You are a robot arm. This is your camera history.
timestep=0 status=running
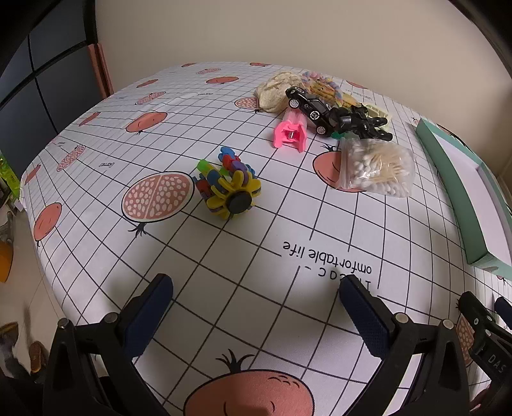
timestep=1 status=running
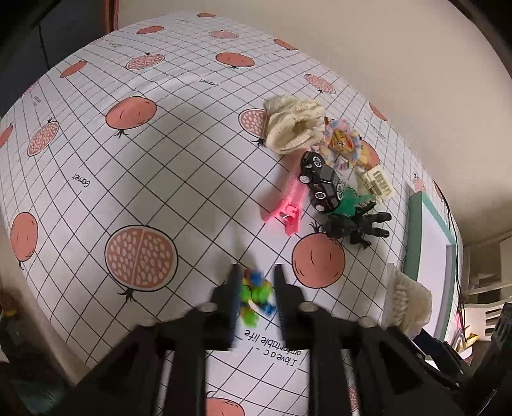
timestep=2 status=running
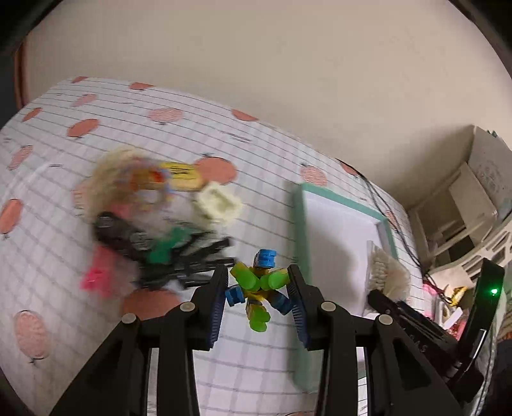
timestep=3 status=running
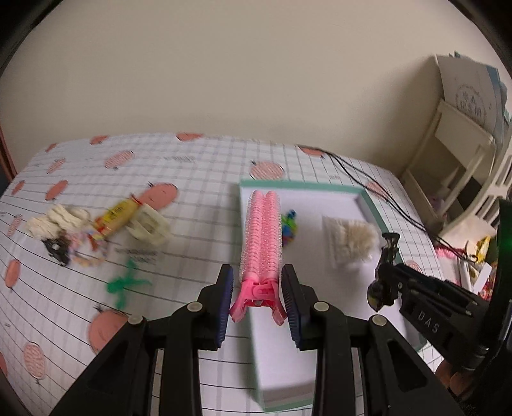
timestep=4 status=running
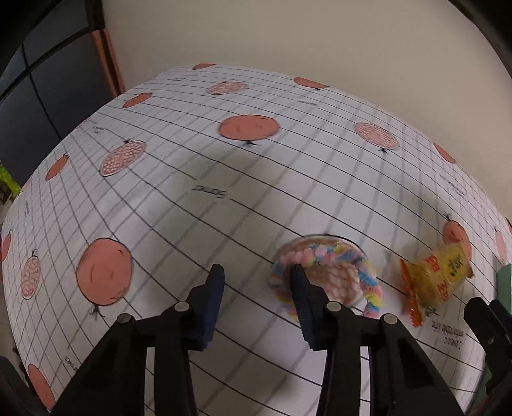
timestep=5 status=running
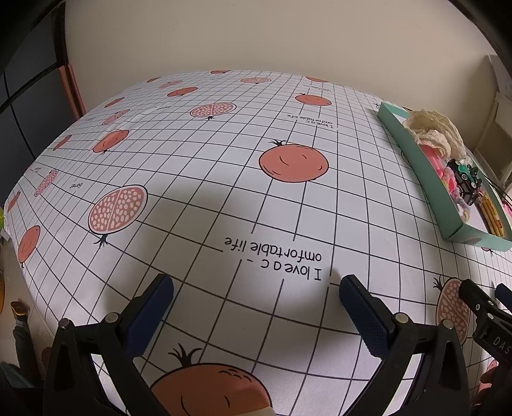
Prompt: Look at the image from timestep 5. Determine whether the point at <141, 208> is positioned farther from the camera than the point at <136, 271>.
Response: yes

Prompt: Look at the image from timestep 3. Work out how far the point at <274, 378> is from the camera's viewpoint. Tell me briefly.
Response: Roughly 0.151 m from the viewpoint.

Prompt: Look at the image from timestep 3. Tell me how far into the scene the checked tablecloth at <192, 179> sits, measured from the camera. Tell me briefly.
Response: I'd say 0.320 m.

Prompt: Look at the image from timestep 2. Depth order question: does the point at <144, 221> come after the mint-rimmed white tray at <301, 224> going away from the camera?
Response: no

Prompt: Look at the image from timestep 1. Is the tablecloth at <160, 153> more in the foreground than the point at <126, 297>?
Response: no

